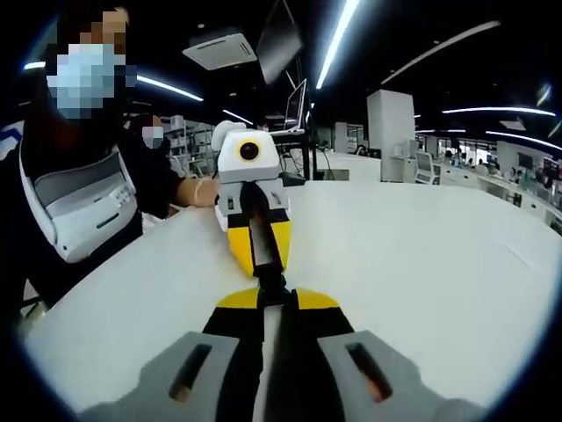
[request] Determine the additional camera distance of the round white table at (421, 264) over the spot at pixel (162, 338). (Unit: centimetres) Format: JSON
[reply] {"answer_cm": 6.3}
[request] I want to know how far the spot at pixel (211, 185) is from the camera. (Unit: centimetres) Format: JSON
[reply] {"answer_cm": 37.0}
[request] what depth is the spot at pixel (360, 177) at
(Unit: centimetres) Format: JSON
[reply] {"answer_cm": 195.2}
